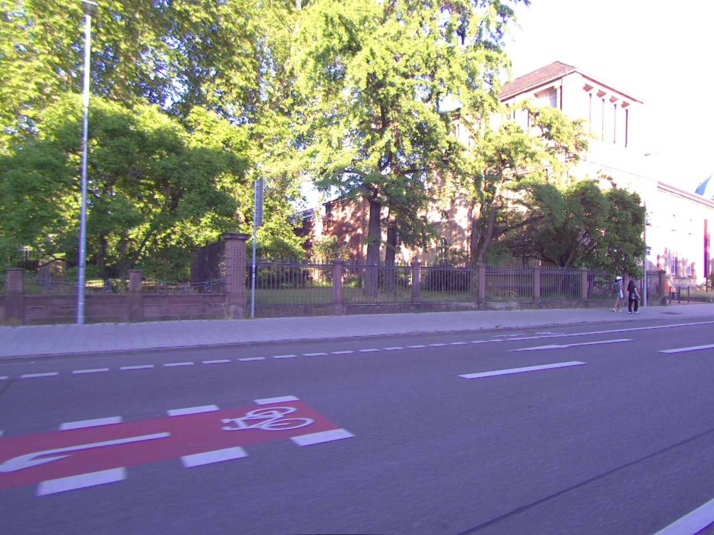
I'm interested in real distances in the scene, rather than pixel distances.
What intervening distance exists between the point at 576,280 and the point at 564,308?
6.59 meters

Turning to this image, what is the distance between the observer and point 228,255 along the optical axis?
570 inches

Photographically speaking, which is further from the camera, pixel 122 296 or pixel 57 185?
pixel 122 296

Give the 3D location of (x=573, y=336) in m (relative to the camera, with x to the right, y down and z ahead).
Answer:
(5.84, 1.81, 12.07)

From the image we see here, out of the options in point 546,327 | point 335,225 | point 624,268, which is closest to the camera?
point 546,327

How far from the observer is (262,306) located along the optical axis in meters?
15.1

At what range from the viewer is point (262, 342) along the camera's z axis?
34.1 ft

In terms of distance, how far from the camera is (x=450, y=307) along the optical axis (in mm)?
19301

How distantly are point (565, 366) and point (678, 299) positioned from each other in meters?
27.0

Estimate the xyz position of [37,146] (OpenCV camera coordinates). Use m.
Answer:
(-9.26, -3.37, 12.42)

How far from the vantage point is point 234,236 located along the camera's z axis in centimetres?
1455

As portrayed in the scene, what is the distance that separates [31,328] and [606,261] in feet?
90.7

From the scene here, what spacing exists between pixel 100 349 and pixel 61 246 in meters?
7.93

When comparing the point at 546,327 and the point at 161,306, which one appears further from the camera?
the point at 546,327

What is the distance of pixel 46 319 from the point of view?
12.0 m

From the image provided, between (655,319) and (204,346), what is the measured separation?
17168 millimetres

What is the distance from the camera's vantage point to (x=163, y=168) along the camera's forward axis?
1371cm

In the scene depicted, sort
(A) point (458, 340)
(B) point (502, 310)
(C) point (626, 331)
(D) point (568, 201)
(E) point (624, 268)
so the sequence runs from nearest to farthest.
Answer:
(A) point (458, 340), (C) point (626, 331), (B) point (502, 310), (D) point (568, 201), (E) point (624, 268)

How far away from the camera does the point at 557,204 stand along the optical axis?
68.6ft

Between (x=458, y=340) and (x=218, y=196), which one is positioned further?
(x=218, y=196)

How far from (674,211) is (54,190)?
51.4 m

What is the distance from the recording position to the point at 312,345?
9962mm

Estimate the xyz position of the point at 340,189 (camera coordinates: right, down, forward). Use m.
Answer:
(-0.66, -2.92, 17.15)
